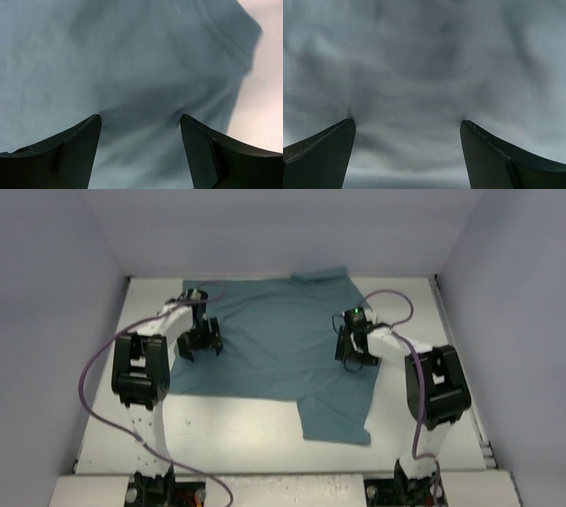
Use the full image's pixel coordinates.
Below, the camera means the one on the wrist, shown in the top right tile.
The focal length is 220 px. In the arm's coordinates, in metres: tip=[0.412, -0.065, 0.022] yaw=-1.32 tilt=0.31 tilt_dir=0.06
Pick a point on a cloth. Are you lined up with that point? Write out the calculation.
Cloth: pixel (406, 74)
Going straight down, the gripper lands at: (407, 122)
Offset right in the picture ≈ 0.000 m
Offset up in the picture ≈ 0.037 m
Picture right, in the arm's axes = (cos(yaw), sin(yaw)) = (cos(-1.32), sin(-1.32)) = (0.248, -0.969)
Picture up, in the arm's axes = (-sin(yaw), cos(yaw)) = (0.969, 0.248)
Move = offset right × picture right + offset up × picture up = 0.000 × (0.248, -0.969) + 0.037 × (0.969, 0.248) = (0.036, 0.009) m
Goal = tip + move = (0.412, -0.065) + (0.036, 0.009) = (0.448, -0.056) m
Distance to move = √(0.036² + 0.009²) = 0.037 m
Lined up (within 0.02 m)? 0.037 ≥ 0.02, so no
